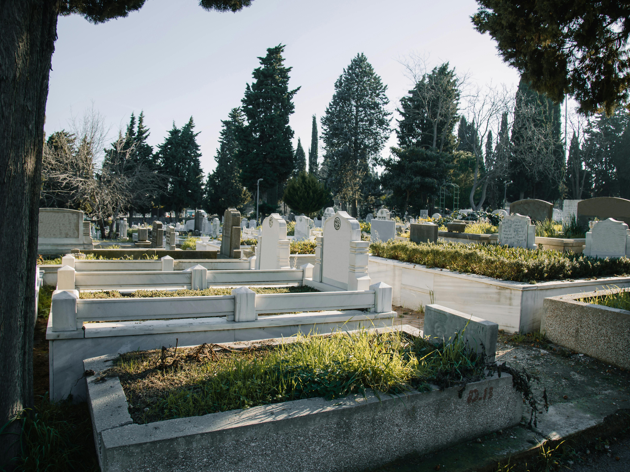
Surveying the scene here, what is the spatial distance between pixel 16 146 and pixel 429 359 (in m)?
3.71

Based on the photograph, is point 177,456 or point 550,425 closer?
point 177,456

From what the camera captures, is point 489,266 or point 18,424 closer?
point 18,424

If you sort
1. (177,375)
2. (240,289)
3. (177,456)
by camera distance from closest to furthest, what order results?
1. (177,456)
2. (177,375)
3. (240,289)

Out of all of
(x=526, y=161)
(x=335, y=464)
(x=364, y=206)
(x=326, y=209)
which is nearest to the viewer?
(x=335, y=464)

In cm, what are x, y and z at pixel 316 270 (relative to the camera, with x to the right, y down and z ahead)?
(3, 65, 766)

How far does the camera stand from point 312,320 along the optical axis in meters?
5.26

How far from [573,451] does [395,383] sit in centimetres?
164

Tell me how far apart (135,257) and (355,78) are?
40.7 meters

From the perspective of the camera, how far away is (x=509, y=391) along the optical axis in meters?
3.51

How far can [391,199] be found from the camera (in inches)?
1572

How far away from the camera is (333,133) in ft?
153

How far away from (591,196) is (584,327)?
161 feet

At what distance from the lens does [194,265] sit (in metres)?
9.09

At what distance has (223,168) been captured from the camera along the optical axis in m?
47.8

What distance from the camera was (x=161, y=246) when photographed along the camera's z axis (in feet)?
51.9

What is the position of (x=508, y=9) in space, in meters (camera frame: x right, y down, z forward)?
(2.89, -3.39, 6.22)

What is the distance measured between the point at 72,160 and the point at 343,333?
24.2 metres

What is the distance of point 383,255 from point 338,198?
37.3 metres

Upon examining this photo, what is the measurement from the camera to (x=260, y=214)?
44.4 metres

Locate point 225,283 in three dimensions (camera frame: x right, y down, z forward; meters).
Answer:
(-1.64, 0.86, 7.41)

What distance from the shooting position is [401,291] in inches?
353

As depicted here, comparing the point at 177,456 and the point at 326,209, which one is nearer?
the point at 177,456
